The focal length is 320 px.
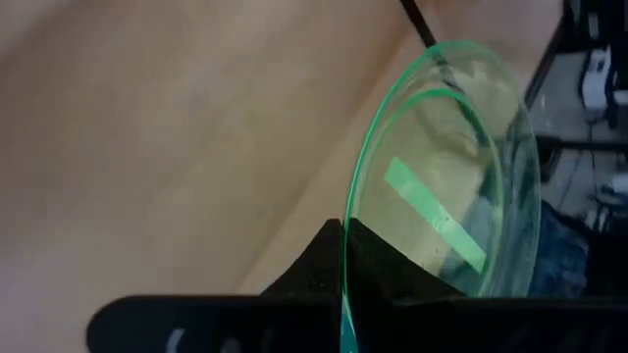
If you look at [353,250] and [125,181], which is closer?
[353,250]

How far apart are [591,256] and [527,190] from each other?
607mm

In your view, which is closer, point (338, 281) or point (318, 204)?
point (338, 281)

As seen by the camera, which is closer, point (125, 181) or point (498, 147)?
point (125, 181)

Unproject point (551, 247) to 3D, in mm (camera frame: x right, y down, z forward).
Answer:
(447, 129, 596)

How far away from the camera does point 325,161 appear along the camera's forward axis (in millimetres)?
207

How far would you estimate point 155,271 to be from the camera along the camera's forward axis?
0.15 meters

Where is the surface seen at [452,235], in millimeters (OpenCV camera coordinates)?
(63, 26, 146)

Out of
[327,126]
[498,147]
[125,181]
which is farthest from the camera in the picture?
[327,126]

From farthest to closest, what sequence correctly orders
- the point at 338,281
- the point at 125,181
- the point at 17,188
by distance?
the point at 125,181, the point at 17,188, the point at 338,281

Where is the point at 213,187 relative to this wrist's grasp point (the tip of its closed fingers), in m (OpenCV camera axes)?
(-0.063, -0.015, 0.054)

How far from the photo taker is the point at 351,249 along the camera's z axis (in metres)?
0.08

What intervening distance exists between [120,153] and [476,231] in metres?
0.17

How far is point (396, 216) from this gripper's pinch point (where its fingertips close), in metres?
0.03

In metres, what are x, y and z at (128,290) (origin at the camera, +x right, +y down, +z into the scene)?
(-0.087, 0.052, 0.146)

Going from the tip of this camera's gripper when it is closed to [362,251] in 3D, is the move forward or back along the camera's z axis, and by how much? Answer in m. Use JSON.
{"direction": "back", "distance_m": 0.031}

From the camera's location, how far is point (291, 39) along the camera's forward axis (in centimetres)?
17.6

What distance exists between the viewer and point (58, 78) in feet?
0.39

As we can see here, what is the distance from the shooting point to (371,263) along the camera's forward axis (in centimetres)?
7.2

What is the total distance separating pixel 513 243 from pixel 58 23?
0.23 metres

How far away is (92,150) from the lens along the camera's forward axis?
12.8cm

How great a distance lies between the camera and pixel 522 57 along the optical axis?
37.0cm

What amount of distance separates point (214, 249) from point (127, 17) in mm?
114

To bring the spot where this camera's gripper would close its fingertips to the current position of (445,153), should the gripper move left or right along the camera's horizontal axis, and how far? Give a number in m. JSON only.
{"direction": "right", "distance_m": 0.048}

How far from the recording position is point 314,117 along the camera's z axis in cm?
19.6

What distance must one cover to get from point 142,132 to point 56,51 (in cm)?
4.0

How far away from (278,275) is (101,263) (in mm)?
97
